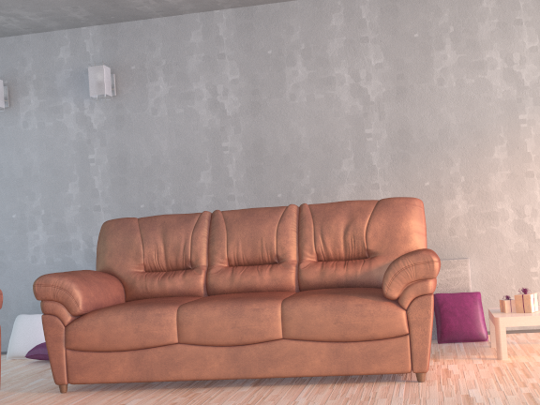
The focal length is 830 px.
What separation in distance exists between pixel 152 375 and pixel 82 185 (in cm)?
236

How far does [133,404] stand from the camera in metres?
4.05

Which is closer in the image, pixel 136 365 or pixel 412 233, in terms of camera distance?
pixel 136 365

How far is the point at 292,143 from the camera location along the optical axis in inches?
238

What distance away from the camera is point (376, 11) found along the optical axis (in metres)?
5.95

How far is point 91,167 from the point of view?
633cm

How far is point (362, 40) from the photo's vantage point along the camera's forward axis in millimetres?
5967

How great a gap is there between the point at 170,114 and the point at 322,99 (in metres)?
1.15

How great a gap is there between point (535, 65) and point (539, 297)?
1589 millimetres

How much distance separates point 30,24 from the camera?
244 inches

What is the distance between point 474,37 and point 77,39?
2952 millimetres

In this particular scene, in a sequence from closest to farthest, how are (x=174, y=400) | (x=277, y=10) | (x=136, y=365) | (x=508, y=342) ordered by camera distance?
(x=174, y=400) < (x=136, y=365) < (x=508, y=342) < (x=277, y=10)

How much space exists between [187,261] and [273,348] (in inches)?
41.2

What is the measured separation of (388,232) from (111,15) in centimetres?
271

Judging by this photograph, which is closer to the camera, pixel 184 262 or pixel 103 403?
pixel 103 403

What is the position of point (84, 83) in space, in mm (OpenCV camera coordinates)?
(-1417, -906, 6351)

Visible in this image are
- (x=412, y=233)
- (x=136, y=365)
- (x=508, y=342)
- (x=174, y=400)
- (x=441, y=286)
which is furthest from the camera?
(x=441, y=286)

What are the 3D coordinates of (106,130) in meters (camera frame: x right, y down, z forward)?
(-1.24, -0.54, 6.31)

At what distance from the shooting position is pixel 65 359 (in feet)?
14.7

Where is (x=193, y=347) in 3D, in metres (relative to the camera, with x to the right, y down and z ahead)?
(-0.40, 0.76, 4.35)

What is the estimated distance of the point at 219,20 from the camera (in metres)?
6.16

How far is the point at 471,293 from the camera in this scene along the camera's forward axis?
18.3 feet
